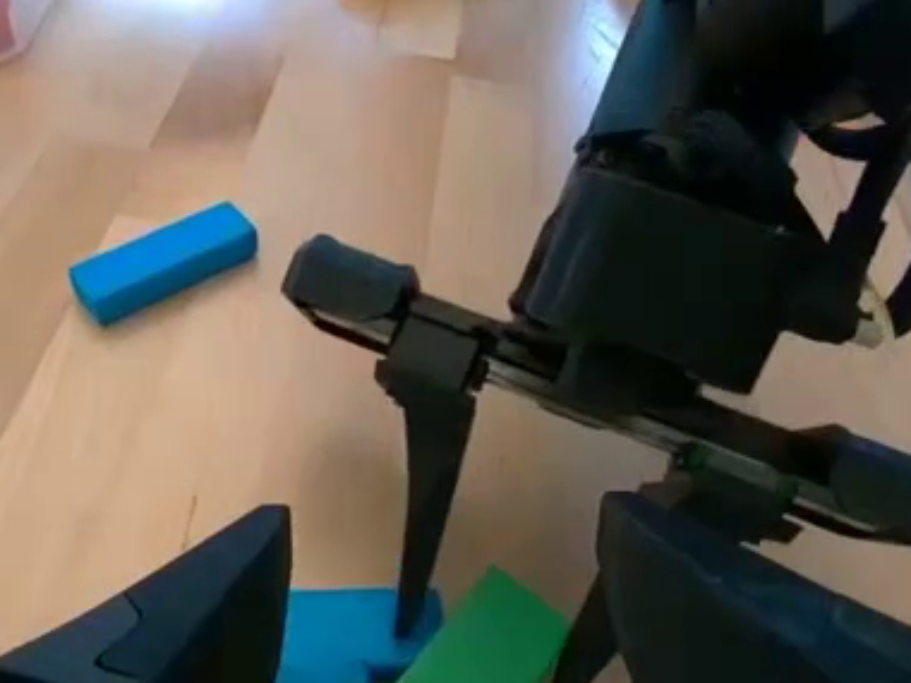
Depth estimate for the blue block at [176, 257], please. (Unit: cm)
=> That's 31.6 cm.
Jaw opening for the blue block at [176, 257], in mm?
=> Somewhere near 27 mm.
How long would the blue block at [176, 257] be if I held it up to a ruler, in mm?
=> Estimated 77 mm.
